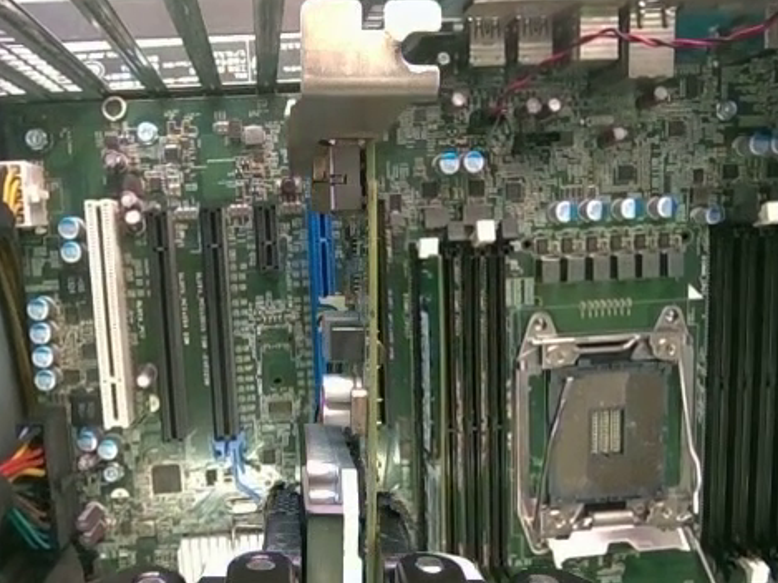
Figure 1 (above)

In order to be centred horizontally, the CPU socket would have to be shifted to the left.
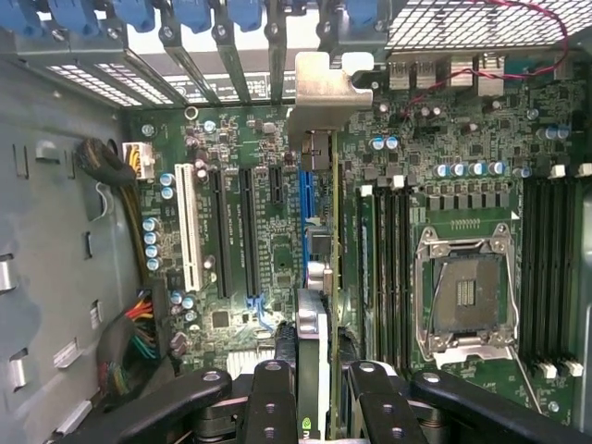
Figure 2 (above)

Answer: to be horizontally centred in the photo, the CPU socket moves left.
